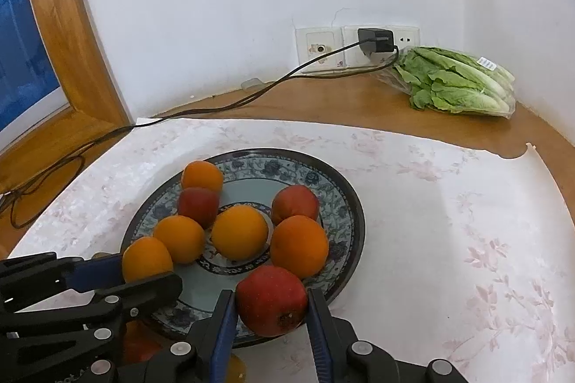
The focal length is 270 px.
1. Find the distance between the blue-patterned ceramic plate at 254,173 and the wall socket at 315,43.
340mm.
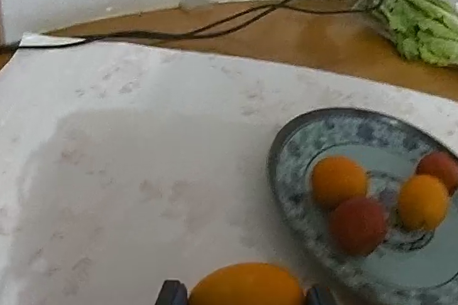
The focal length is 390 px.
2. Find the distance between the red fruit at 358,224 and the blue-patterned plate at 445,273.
74mm.
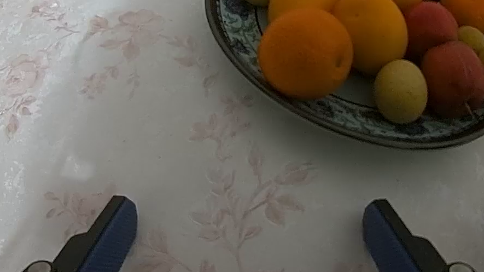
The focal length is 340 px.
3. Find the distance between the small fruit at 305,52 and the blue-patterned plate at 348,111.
38mm.
